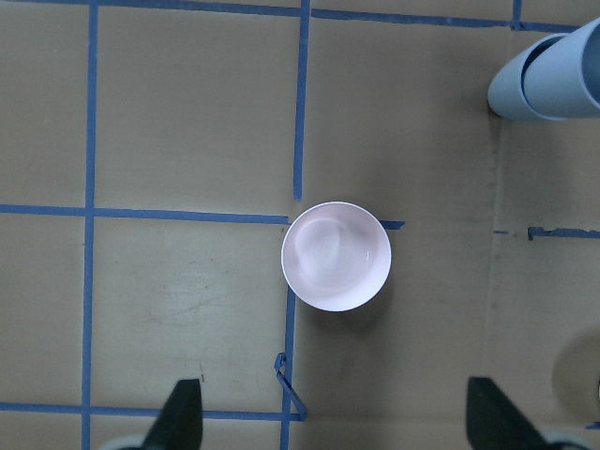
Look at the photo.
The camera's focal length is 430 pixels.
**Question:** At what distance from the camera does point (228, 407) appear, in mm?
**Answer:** Roughly 524 mm.

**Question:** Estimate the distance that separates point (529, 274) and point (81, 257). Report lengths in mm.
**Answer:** Roughly 533 mm.

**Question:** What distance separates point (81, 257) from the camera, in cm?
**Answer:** Roughly 50.7 cm.

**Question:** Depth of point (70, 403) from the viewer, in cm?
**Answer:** Roughly 51.9 cm.

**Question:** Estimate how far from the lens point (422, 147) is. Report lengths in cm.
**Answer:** Roughly 50.9 cm.

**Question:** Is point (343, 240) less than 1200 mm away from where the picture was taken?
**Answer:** Yes.

